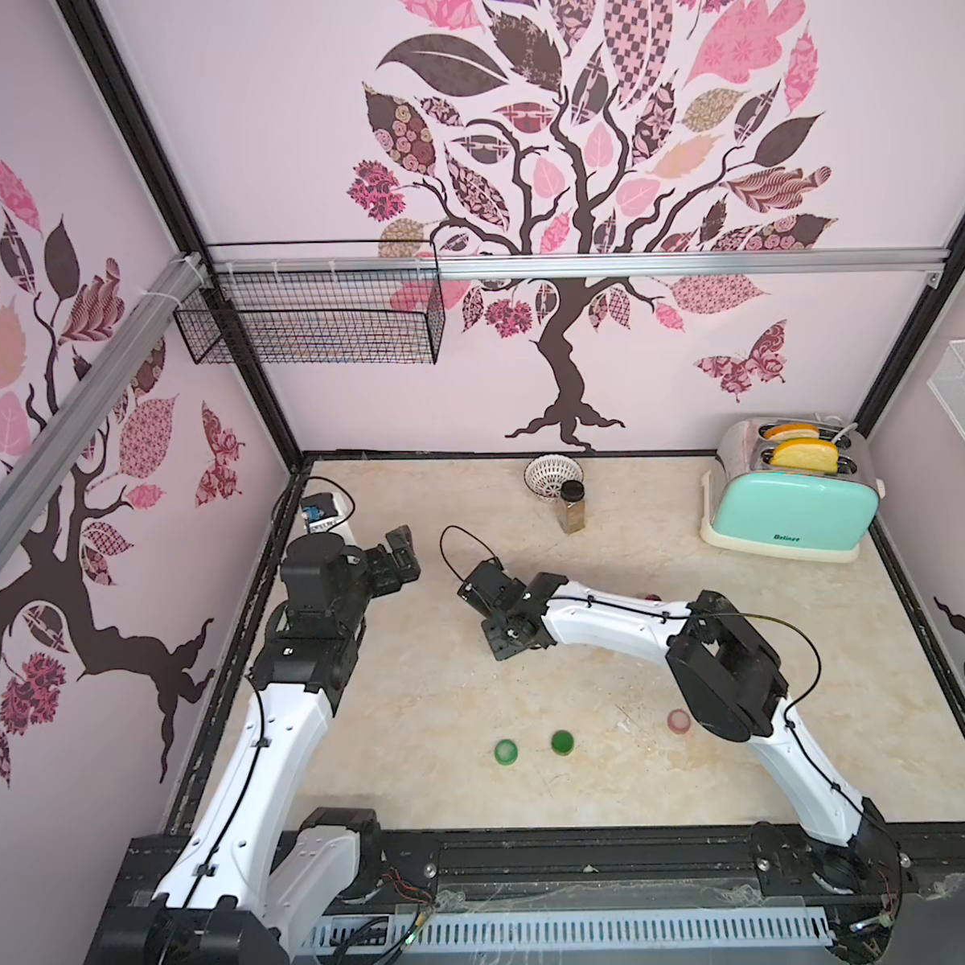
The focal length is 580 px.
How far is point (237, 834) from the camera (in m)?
0.430
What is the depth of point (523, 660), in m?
0.947
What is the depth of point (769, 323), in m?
1.050
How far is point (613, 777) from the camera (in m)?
0.831
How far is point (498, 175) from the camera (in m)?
0.852
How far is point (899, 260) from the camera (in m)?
1.148
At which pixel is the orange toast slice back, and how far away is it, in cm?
(785, 431), 98.8 cm
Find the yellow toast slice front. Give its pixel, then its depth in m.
(814, 455), 0.953 m
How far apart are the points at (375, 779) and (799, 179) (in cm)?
107.2
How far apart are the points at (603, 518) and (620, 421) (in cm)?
23.0
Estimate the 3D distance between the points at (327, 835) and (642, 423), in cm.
91.6
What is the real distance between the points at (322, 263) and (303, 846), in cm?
80.4
